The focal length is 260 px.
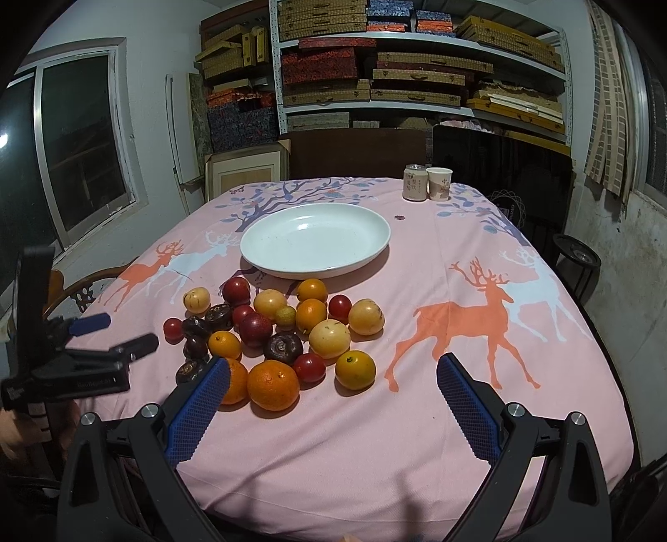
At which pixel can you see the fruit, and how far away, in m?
(285, 317), 0.286 m

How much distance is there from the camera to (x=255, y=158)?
1451mm

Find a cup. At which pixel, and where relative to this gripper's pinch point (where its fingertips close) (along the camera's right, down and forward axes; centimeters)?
[439,184], offset (27.0, -29.8, 46.8)

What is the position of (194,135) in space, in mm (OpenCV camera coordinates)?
(-993, -1051, 1395)

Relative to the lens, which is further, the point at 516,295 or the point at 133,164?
the point at 133,164

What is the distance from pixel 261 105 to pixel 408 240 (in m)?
1.71

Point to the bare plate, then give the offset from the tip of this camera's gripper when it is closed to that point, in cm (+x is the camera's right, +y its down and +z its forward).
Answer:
[315, 240], offset (-3.7, -11.6, 33.2)

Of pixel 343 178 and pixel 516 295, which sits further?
pixel 343 178

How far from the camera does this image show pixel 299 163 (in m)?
1.47

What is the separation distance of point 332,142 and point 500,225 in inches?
47.70

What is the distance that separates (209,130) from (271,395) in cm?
200.8

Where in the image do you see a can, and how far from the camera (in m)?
(415, 182), 0.599 m

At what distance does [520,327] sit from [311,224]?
0.42 meters

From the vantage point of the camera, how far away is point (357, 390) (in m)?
0.22

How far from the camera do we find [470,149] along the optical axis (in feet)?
3.74

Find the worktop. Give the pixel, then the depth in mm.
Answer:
(410, 437), 179 mm

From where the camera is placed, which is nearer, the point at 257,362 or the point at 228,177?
the point at 257,362

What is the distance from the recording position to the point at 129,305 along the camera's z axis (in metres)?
0.34

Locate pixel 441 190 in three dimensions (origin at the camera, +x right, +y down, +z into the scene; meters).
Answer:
(0.279, -0.248, 0.606)

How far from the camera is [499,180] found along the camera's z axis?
3.887 ft

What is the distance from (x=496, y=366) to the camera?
22.5 centimetres

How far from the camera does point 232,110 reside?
1.40 meters
